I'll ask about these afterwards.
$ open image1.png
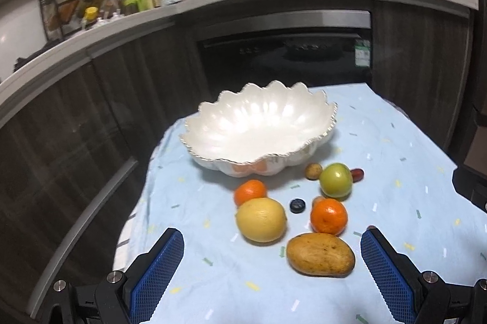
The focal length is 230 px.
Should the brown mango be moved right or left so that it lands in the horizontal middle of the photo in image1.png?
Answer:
Left
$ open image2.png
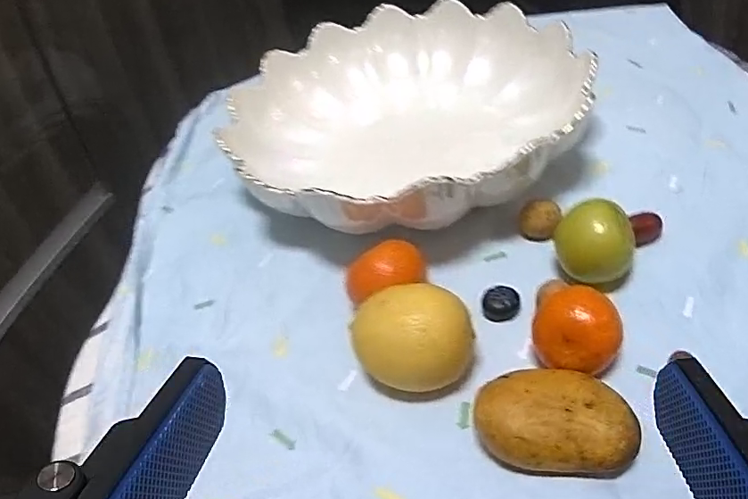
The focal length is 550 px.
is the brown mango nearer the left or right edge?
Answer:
Right
